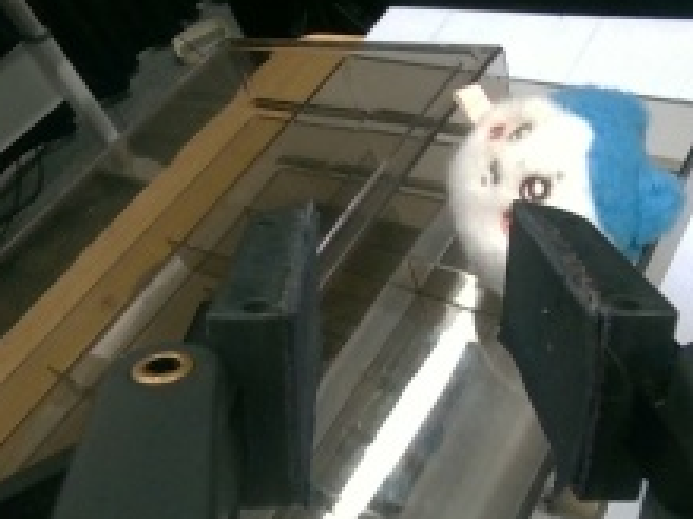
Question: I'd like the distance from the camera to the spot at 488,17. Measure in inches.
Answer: About 17.6 inches

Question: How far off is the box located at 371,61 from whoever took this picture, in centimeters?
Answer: About 25.8 centimeters

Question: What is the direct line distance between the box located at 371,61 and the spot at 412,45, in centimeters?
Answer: About 1.7 centimeters

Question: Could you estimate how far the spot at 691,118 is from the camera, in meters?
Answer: About 0.196 meters

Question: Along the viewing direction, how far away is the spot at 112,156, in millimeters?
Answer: About 280 millimeters

